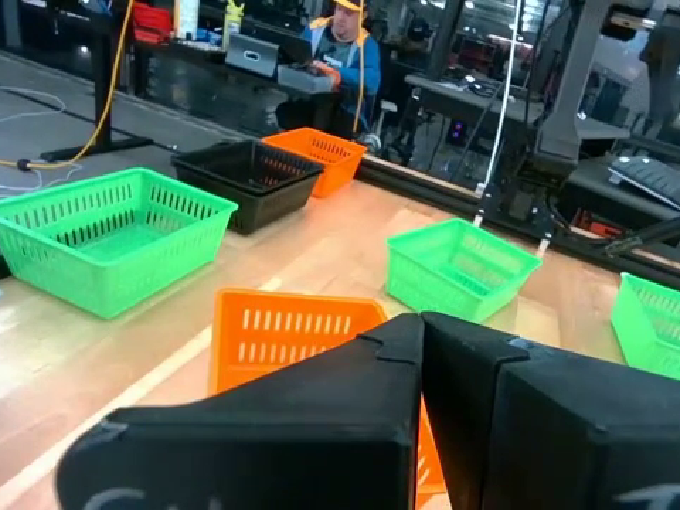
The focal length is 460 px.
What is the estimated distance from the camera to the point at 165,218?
0.46 metres

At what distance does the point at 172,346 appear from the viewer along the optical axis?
33.0cm

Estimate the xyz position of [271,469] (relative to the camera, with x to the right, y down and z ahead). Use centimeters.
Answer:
(-0.5, 1.7, 3.7)

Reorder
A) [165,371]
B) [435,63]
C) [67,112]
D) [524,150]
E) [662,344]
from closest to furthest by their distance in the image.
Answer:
1. [165,371]
2. [662,344]
3. [524,150]
4. [435,63]
5. [67,112]

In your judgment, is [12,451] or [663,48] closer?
[12,451]

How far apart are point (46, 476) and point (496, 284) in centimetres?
43.1

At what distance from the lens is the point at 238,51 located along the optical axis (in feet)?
6.29

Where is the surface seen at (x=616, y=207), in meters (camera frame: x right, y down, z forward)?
(0.556, -0.096, 0.876)

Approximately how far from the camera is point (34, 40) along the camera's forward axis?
3208 millimetres

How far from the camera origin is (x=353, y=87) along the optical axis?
7.276 ft

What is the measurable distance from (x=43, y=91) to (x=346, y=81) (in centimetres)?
210.2

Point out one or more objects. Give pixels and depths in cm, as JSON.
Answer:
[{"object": "tilted orange basket", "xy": [286, 333], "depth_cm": 32.0}]

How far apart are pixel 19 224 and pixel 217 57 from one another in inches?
71.61

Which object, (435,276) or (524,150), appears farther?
(524,150)

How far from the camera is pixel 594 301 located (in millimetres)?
565

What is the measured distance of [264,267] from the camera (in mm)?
455

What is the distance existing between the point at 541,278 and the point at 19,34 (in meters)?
3.88

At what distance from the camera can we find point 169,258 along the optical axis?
372 mm
